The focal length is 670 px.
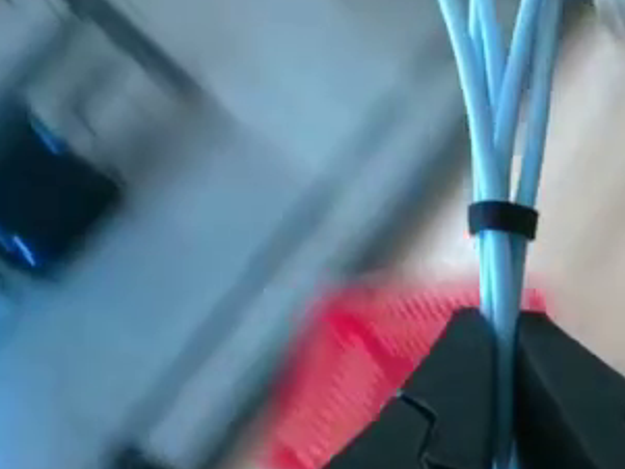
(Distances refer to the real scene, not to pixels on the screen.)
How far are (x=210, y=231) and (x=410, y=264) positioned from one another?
204.1 cm

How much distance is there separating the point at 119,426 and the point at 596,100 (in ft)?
6.50

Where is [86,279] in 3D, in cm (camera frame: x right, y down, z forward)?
(-86.6, 17.6, 282.9)

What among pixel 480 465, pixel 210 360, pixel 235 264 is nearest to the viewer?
pixel 480 465

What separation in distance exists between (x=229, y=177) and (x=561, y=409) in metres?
2.58

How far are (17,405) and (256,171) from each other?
1.17m

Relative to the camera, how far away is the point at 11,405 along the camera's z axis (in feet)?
8.52

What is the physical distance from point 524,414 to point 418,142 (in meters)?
2.02

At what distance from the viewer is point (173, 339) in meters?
2.24

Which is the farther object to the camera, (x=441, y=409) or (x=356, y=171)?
(x=356, y=171)

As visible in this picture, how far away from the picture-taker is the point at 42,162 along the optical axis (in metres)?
2.76

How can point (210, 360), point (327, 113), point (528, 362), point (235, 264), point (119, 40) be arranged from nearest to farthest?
point (528, 362), point (210, 360), point (235, 264), point (327, 113), point (119, 40)

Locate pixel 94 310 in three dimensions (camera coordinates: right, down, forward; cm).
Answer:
(-78.2, 27.9, 264.9)

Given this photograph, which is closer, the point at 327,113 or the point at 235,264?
the point at 235,264

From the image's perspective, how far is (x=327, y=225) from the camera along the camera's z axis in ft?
6.87

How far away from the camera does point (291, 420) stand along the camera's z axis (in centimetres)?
39.7

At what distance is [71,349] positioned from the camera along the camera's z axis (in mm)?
2578

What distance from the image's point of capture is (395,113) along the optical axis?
221.0 cm

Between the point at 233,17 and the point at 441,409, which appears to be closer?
the point at 441,409

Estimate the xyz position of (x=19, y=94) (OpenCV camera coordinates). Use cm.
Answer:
(-119.6, -58.5, 305.8)

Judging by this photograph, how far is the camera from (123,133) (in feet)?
10.83

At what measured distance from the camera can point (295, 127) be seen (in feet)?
8.34

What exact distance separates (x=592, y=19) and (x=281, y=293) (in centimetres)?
160.1
